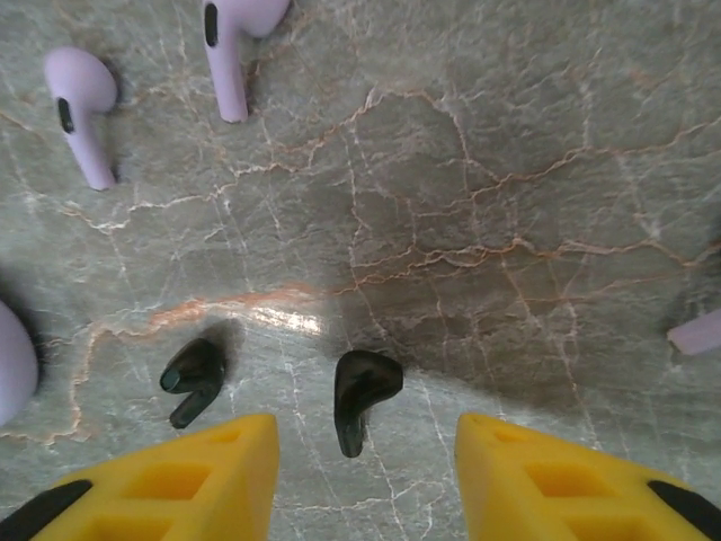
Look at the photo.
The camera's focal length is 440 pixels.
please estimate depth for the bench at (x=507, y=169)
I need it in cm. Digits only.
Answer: 9
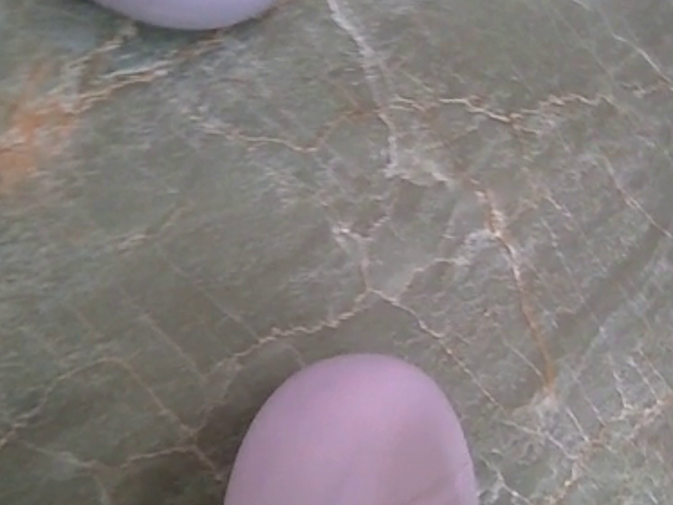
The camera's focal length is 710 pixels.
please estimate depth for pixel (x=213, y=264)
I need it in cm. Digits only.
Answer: 11
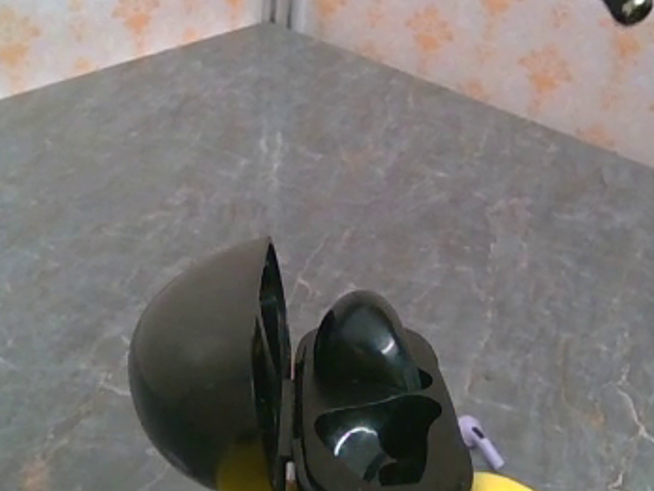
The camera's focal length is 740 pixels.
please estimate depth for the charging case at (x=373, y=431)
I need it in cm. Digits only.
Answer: 9
